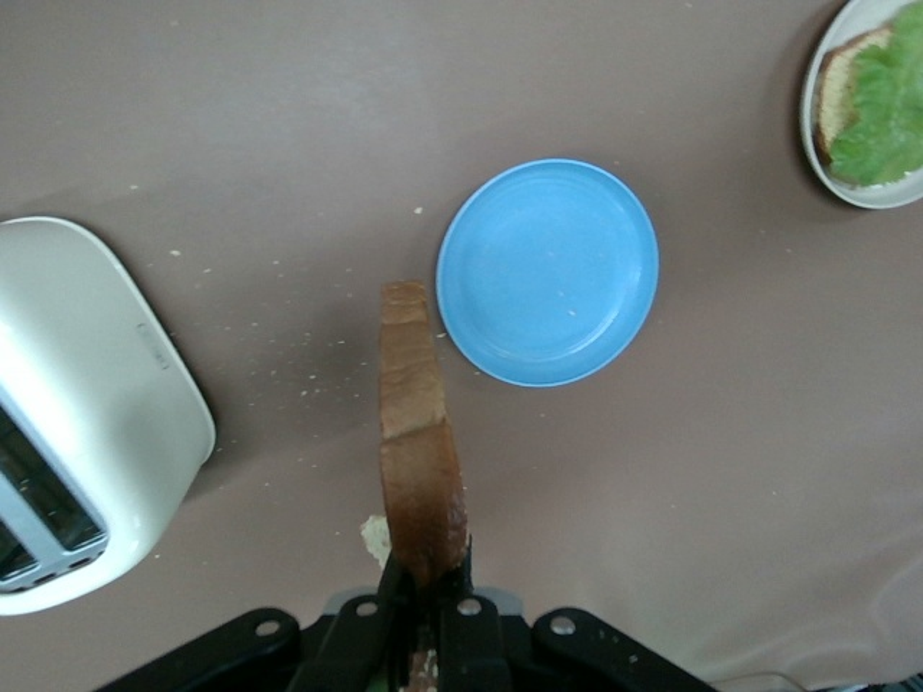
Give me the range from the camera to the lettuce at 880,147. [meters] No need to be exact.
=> 0.49 meters
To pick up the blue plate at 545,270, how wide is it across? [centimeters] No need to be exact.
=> 20 centimeters
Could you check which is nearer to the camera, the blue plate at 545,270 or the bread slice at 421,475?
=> The bread slice
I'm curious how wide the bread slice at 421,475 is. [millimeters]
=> 17 millimeters
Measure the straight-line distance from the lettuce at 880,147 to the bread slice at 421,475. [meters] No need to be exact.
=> 0.56 meters
